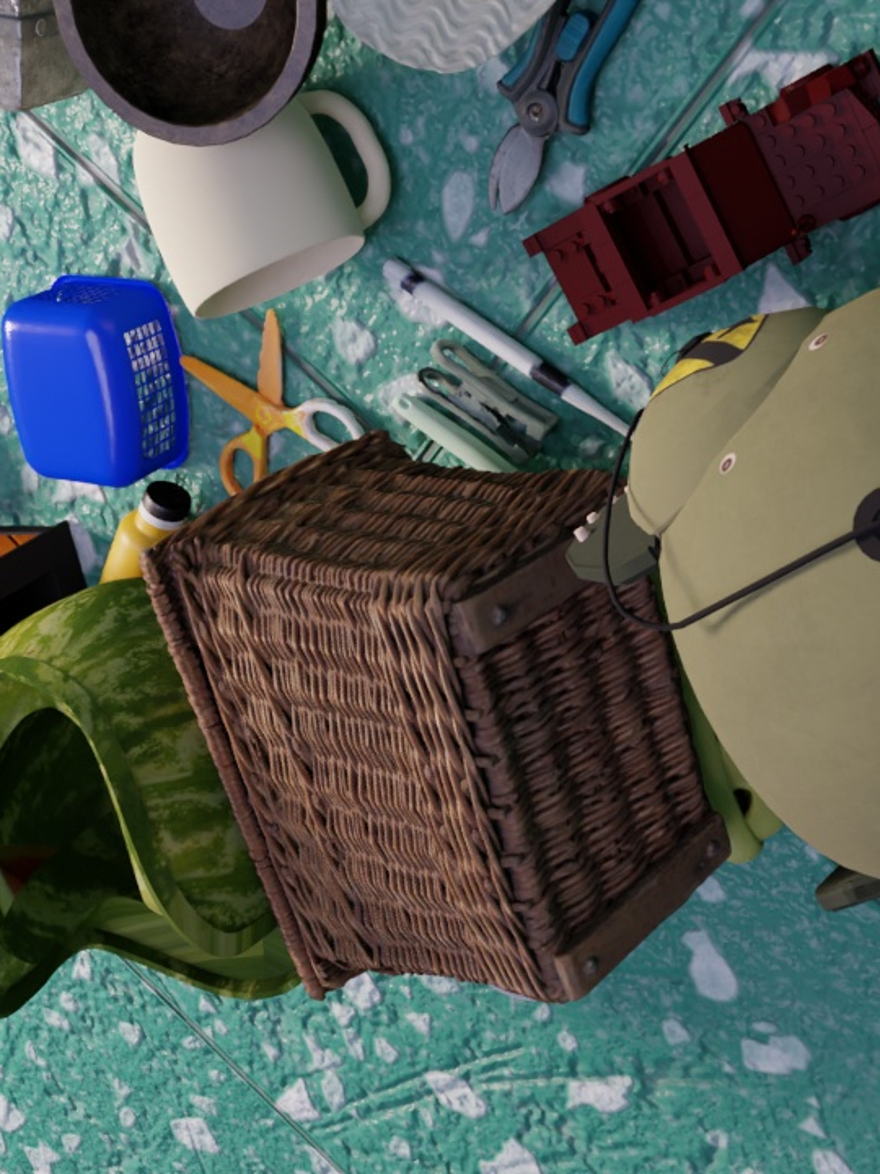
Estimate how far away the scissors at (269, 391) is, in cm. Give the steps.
Edge pixels: (268, 310), (333, 448)
True size parallel to the image plane ≈ 8.5 cm
Size in the image = √((333 − 268)² + (448 − 310)²) = 153 px
Focal length ≈ 1500 px
Depth = focal length × true size ÷ size in the image = 1500 × 8.5 ÷ 153 = 83.3 cm
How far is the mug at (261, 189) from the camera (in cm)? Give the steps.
Edge pixels: (149, 227), (390, 170)
True size parallel to the image plane ≈ 12.1 cm
Size in the image = √((390 − 149)² + (227 − 170)²) = 248 px
Depth = focal length × true size ÷ size in the image = 1500 × 12.1 ÷ 248 = 73.2 cm
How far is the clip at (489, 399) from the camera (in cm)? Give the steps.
Edge pixels: (431, 345), (549, 435)
True size parallel to the image plane ≈ 7.5 cm
Size in the image = √((549 − 431)² + (435 − 345)²) = 148 px
Depth = focal length × true size ÷ size in the image = 1500 × 7.5 ÷ 148 = 76.0 cm
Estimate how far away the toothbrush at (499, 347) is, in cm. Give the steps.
Edge pixels: (382, 265), (628, 427)
True size parallel to the image plane ≈ 14.6 cm
Size in the image = √((628 − 382)² + (427 − 265)²) = 295 px
Depth = focal length × true size ÷ size in the image = 1500 × 14.6 ÷ 295 = 74.2 cm
